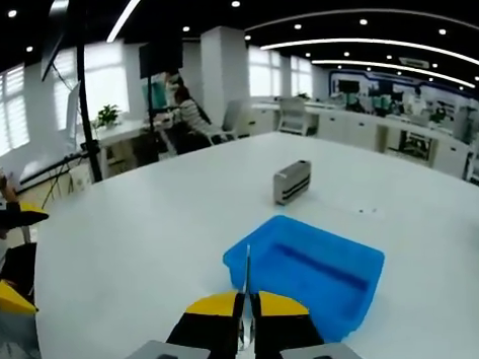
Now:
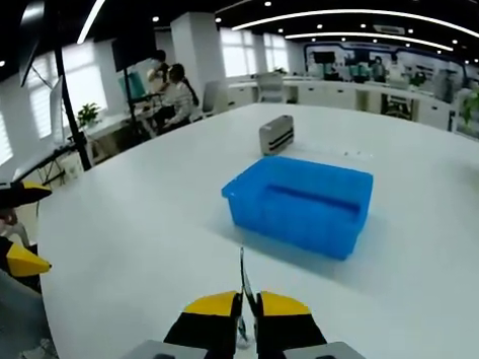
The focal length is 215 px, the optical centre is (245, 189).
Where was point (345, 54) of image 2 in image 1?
[369, 84]
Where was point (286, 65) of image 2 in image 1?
[310, 90]
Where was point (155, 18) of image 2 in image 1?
[186, 28]
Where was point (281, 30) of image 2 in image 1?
[308, 55]
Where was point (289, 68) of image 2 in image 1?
[312, 94]
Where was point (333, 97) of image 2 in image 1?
[354, 130]
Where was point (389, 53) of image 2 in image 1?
[412, 86]
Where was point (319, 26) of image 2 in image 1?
[346, 54]
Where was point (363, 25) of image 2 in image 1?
[389, 57]
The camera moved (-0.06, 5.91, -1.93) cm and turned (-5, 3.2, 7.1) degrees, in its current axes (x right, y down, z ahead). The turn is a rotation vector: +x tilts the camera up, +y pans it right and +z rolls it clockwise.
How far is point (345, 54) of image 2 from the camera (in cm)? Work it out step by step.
In image 1: (369, 84)
Lens distortion: too large to triangulate
Estimated depth ≈ 430.5 cm
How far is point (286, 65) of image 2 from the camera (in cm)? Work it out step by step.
In image 1: (310, 90)
Lens distortion: too large to triangulate
Estimated depth ≈ 538.6 cm
